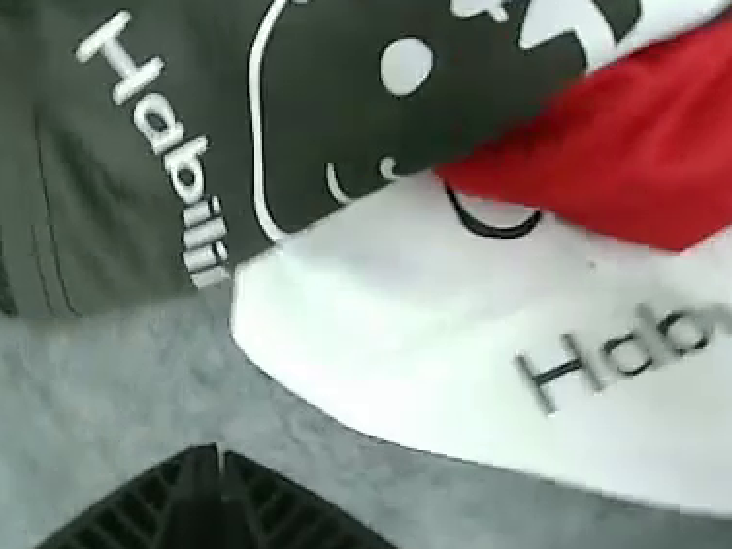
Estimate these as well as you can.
Work out how far the surface at (309, 394) is from the camera's viewpoint. Report lengths in m. Reply in plain English. -> It's roughly 0.244 m from the lens.
What's the distance from my viewpoint to the surface at (119, 361)? Report lengths in m. Reply in plain English. -> Estimated at 0.245 m.
Along the viewing direction, how far away is the olive shirt at (101, 142)? Report lengths in m. Reply in plain English. -> It's 0.239 m away.
